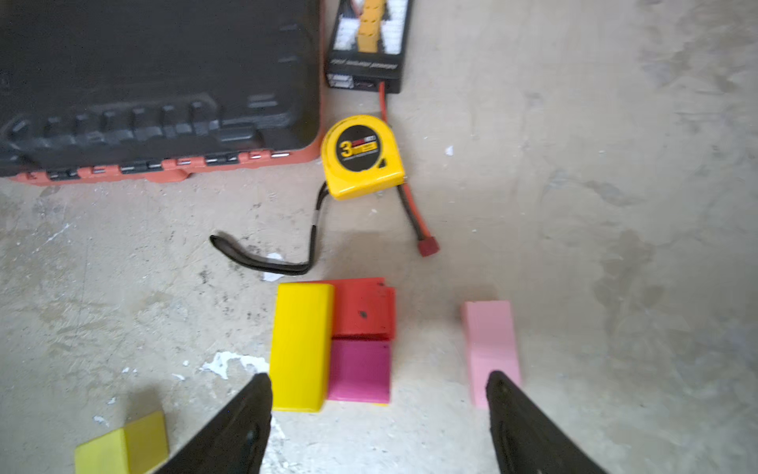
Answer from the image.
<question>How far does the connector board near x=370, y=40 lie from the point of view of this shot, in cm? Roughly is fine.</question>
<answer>23 centimetres.</answer>
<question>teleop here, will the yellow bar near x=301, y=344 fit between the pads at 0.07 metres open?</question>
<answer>Yes.</answer>
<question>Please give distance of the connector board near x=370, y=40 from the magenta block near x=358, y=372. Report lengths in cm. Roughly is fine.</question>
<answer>24 centimetres.</answer>
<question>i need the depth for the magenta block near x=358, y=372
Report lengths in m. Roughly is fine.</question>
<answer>0.14 metres.</answer>
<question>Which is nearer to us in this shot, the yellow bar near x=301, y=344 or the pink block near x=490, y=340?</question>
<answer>The yellow bar.</answer>
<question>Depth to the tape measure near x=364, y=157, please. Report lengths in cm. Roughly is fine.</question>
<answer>20 centimetres.</answer>
